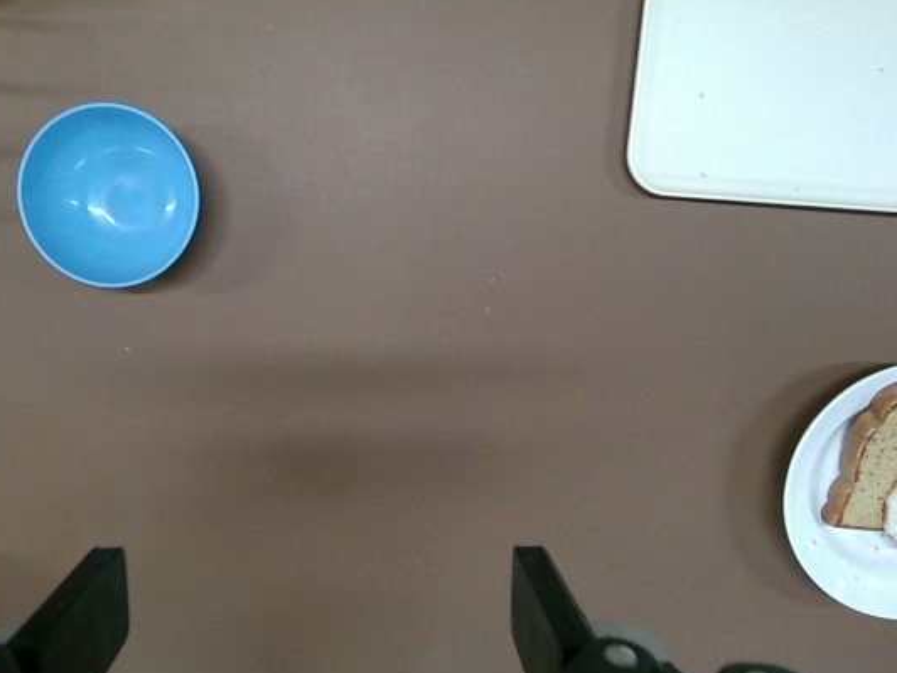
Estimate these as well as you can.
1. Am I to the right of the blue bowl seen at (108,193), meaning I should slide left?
Yes.
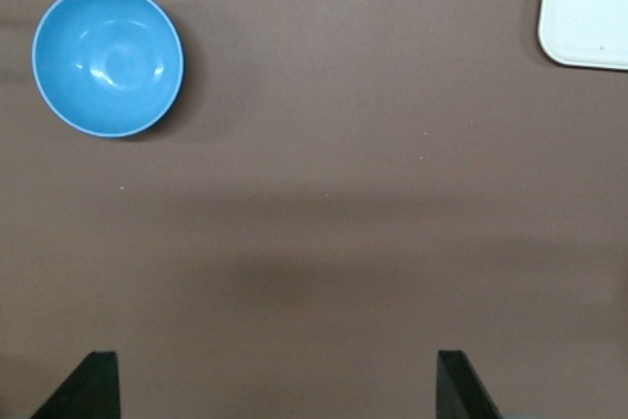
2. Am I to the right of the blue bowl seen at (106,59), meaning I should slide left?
Yes.
